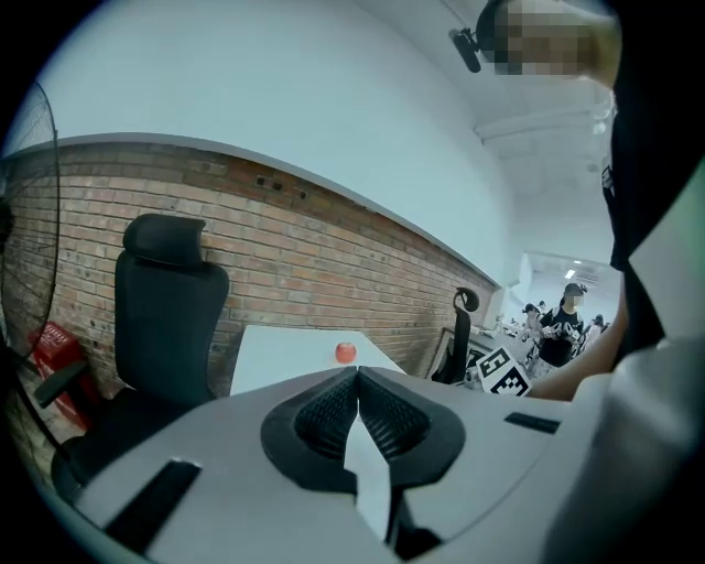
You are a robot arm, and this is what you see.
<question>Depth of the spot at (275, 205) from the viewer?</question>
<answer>I'd estimate 65.1 cm.</answer>
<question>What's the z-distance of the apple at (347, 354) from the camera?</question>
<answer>It's 59.1 cm away.</answer>
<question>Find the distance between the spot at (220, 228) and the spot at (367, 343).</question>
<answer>It comes to 86.9 cm.</answer>
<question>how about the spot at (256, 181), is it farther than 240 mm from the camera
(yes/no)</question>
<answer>yes</answer>
